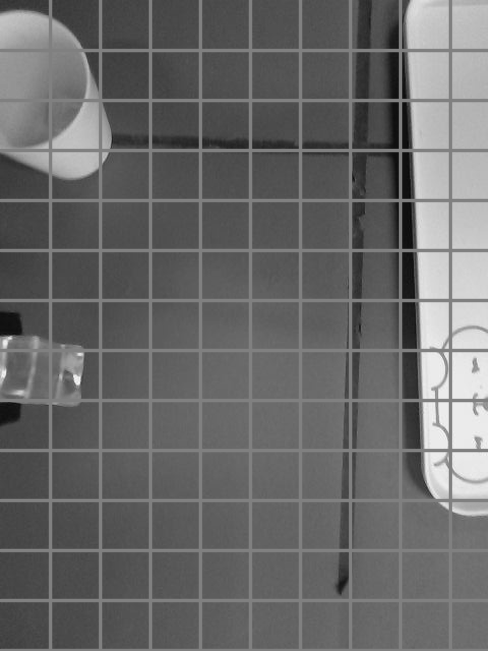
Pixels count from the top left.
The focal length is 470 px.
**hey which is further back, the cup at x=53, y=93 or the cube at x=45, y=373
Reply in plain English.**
In this photo, of the cup at x=53, y=93 and the cube at x=45, y=373, the more distant one is the cup.

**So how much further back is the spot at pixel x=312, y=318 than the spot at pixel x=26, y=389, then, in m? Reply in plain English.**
The spot at pixel x=312, y=318 sits deeper in the scene than the spot at pixel x=26, y=389, by 0.181 m.

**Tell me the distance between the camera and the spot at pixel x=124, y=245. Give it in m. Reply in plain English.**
Along the camera's viewing axis, the spot at pixel x=124, y=245 is 0.338 m out.

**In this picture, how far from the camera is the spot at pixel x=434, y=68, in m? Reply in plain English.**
Measured from the camera, the spot at pixel x=434, y=68 is 0.337 m away.

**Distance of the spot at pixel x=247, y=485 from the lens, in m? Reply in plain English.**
From where the picture was taken, the spot at pixel x=247, y=485 is about 0.338 m away.

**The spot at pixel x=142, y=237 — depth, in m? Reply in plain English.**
The distance from the camera to the spot at pixel x=142, y=237 is 0.338 m.

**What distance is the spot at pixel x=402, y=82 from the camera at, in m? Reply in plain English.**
From the viewpoint of this photo, the spot at pixel x=402, y=82 is 0.339 m away.

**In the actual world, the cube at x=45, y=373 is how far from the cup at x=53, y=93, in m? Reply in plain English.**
The distance separating the cube at x=45, y=373 and the cup at x=53, y=93 is roughly 0.239 m.

